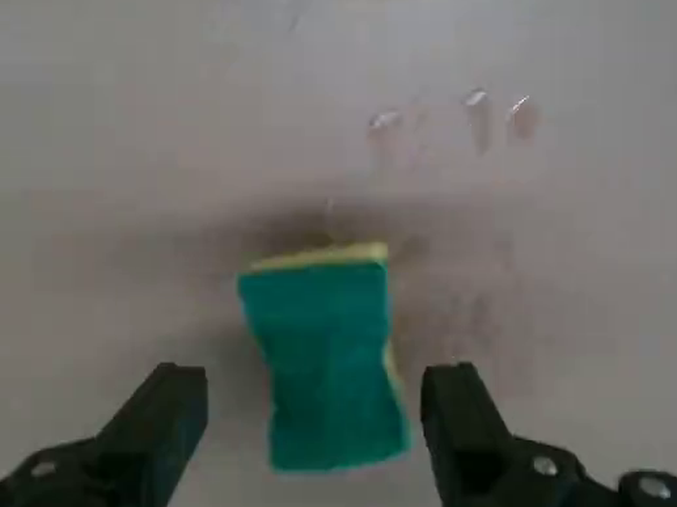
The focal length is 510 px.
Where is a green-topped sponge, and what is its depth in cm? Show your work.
Location: (314, 304)
Edges: (309, 251), (340, 466)
Apparent size = sqrt((340 - 309)**2 + (466 - 251)**2) = 217 px
Real size ~ 10.2 cm
Distance from the camera = focal length * real size / apparent size = 510 * 10.2 / 217 = 24.0 cm
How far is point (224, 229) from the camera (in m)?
0.252
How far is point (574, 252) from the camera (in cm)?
24.9
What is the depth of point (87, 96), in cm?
24.1
